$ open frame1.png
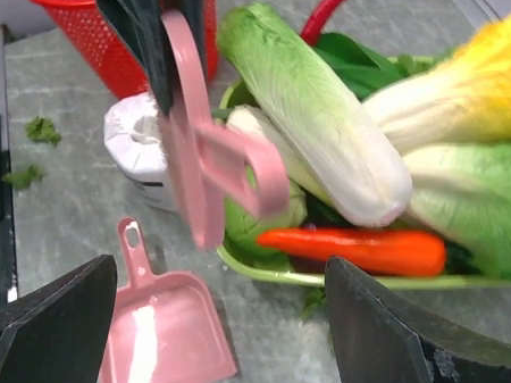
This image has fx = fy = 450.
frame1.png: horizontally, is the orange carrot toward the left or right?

right

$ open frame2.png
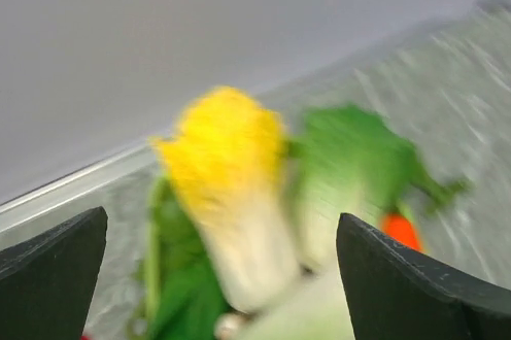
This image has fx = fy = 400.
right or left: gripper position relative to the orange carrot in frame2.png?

left

